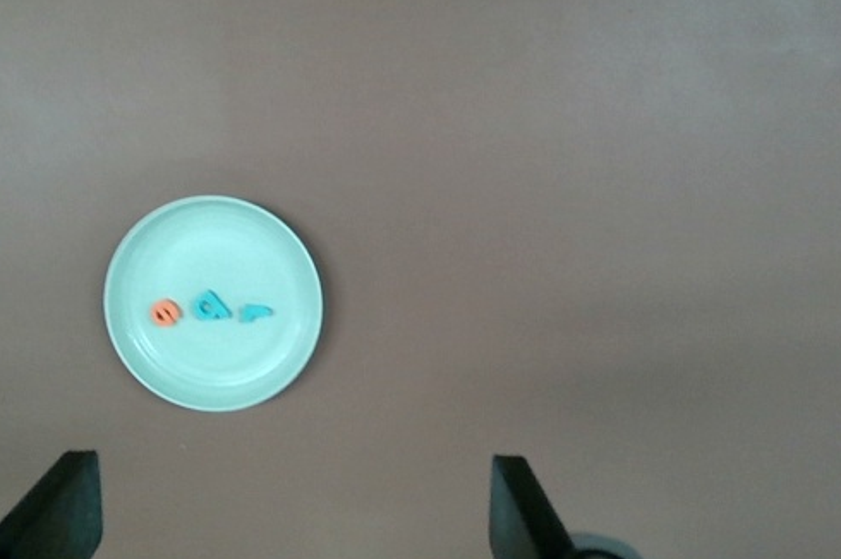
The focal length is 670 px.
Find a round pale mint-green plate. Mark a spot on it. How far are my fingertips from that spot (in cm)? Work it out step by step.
Where the fingertips would meet: pixel (302, 470), depth ~ 16.4 cm
Round pale mint-green plate: pixel (217, 244), depth ~ 61.9 cm
Forward = object depth - fingertip depth = 61.9 - 16.4 = 45.5 cm
Right of the fingertips ~ -10.9 cm
Down from the fingertips ~ -4.5 cm
Total distance = sqrt(forward**2 + right**2 + down**2) = sqrt(45.5**2 + (-10.9)**2 + (-4.5)**2) = 47.0 cm
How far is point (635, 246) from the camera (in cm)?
62.2
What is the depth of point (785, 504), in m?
0.641
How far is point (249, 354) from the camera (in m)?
0.626
